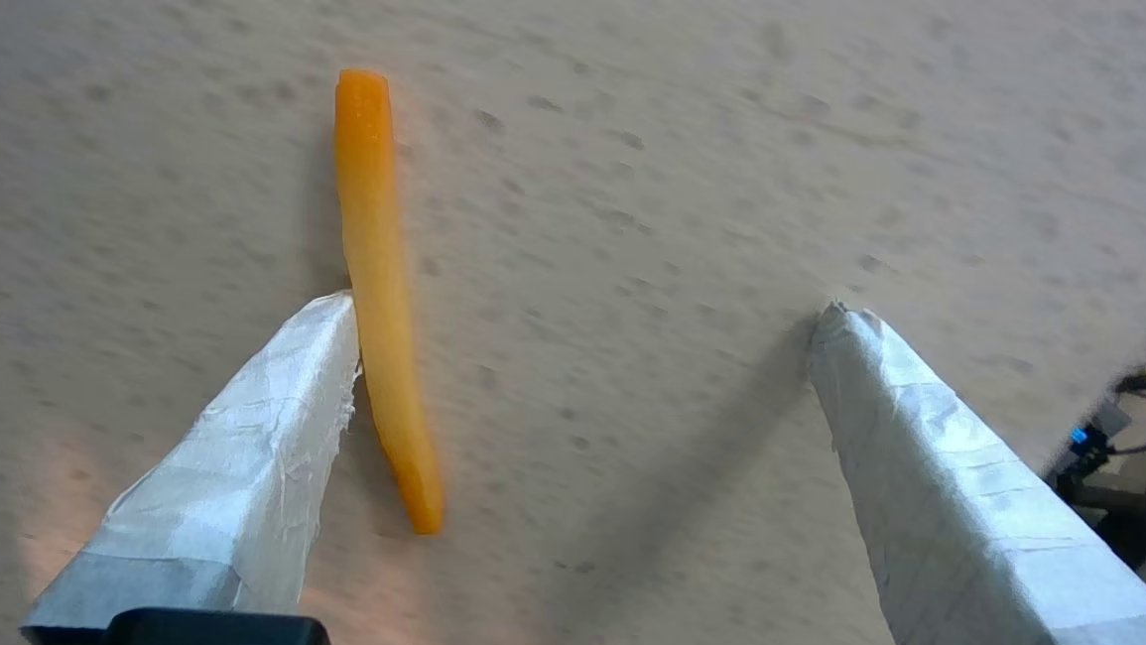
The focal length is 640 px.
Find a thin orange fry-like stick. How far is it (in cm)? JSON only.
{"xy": [363, 110], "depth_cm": 10.3}
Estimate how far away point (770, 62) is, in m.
0.098
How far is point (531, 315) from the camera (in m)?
0.120
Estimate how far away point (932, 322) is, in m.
0.113
